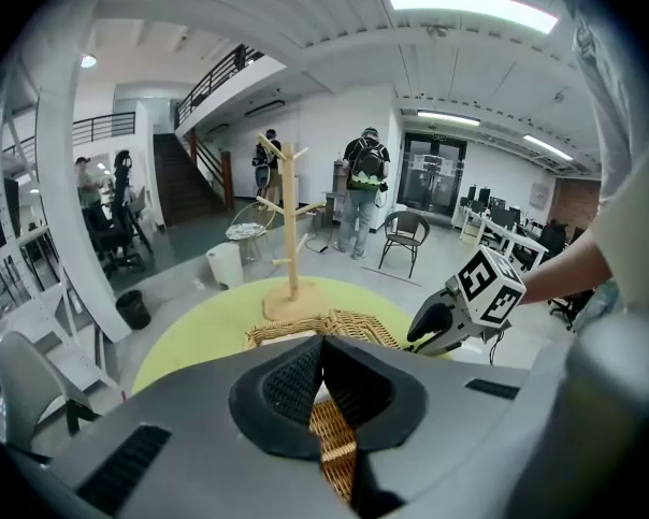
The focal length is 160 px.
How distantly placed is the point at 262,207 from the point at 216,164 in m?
1.730

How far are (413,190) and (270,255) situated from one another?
4.747 metres

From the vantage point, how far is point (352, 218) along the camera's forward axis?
2.069 meters

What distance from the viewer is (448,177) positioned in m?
3.826

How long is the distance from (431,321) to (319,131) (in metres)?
3.677

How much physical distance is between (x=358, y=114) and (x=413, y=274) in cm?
287.0

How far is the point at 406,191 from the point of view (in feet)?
15.167

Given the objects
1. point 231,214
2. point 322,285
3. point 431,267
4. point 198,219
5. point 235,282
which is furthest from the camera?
point 231,214

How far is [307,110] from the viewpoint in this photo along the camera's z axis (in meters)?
2.617

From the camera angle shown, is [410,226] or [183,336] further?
[410,226]

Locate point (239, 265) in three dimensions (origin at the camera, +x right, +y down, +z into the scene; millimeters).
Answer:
(-830, 65, 1464)

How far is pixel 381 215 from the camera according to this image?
3.276m

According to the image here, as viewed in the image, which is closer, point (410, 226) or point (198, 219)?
point (410, 226)

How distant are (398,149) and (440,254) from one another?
2.563 meters

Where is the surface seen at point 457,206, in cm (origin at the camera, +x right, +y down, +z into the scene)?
(393.7, -154.0, 390.5)

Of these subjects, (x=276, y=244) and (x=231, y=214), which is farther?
(x=231, y=214)

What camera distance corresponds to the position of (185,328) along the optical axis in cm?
28.1

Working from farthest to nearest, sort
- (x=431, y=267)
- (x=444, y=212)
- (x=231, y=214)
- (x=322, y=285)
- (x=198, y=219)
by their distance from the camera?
1. (x=444, y=212)
2. (x=231, y=214)
3. (x=198, y=219)
4. (x=431, y=267)
5. (x=322, y=285)

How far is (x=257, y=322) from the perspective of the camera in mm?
326

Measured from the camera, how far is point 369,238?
2.880 m

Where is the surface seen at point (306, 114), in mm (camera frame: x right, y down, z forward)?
(-353, -3023, 2671)

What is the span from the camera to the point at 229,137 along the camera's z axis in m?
3.795

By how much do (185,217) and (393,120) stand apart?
4.340 m
